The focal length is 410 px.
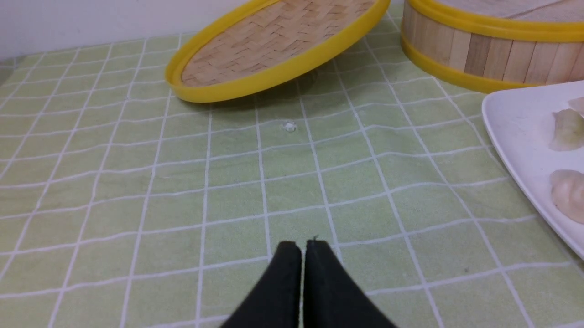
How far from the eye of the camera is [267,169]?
14.05 inches

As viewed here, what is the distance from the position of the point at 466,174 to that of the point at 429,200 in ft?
0.146

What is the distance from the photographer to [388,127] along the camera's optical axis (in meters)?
0.379

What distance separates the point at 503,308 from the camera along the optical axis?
0.800 feet

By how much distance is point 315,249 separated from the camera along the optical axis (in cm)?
10.7

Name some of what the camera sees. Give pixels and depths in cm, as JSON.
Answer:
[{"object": "plate", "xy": [510, 118], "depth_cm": 35.6}]

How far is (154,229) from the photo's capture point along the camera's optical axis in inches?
12.48

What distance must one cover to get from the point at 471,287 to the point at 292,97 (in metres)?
0.260

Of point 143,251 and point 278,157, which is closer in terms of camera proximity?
point 143,251

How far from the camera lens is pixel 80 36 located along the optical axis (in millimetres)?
587

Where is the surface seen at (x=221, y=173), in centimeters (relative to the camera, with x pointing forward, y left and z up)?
(35.9, 6.3, -0.4)

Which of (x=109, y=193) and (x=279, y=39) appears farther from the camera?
(x=279, y=39)

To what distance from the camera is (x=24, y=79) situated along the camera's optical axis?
0.528 m

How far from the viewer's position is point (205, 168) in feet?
1.200

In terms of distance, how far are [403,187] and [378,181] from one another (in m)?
0.019

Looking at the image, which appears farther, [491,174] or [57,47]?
[57,47]

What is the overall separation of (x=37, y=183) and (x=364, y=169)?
11.41 inches

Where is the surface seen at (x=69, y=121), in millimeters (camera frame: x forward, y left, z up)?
(446, 241, 51)
